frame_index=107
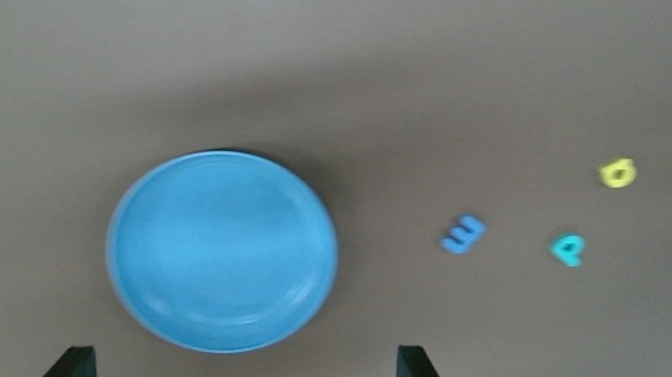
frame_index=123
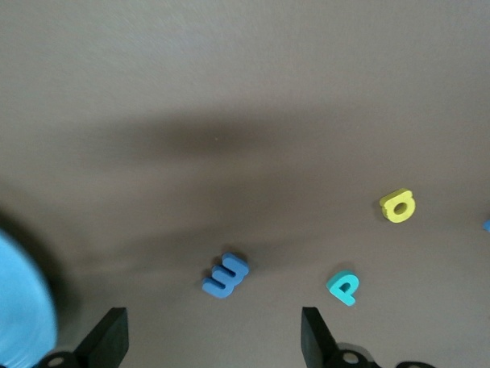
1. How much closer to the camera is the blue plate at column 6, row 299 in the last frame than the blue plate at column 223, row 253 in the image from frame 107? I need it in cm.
24.0 centimeters
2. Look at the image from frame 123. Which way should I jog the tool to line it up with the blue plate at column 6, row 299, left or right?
left
